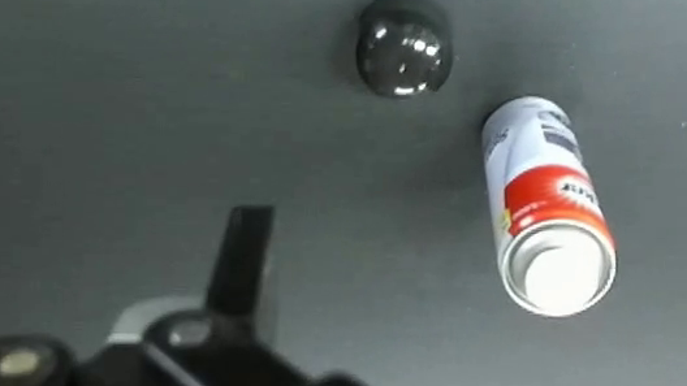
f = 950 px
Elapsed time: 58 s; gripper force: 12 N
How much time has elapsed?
The elapsed time is 58 s.
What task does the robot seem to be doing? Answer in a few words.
Reaching for tabletop objects
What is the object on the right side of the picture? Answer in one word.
Can
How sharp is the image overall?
The image is somewhat soft, and the gripper in the foreground is blurry.
Camera-to-bottle at (548,191) range, in inches? Return JSON.
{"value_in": 17.5}
